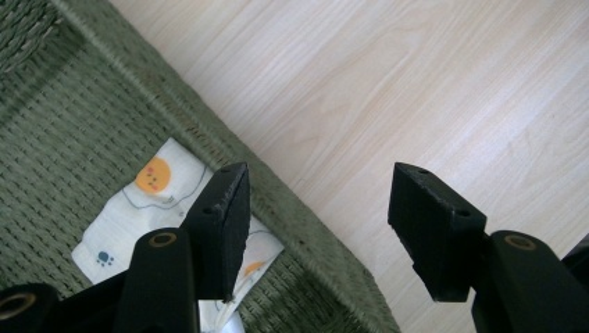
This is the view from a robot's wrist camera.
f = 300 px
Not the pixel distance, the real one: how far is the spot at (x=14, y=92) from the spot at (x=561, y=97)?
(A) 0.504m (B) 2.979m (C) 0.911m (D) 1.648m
(A) 0.504m
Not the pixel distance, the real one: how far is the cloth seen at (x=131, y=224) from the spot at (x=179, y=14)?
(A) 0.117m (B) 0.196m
(B) 0.196m
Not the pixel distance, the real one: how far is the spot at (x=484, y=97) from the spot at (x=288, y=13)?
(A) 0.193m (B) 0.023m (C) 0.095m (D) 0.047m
(A) 0.193m
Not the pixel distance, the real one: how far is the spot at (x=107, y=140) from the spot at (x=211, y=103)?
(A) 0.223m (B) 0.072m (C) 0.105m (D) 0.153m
(C) 0.105m
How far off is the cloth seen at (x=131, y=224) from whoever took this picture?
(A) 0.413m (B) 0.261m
(B) 0.261m
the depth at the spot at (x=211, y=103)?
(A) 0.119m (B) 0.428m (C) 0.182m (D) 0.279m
(D) 0.279m
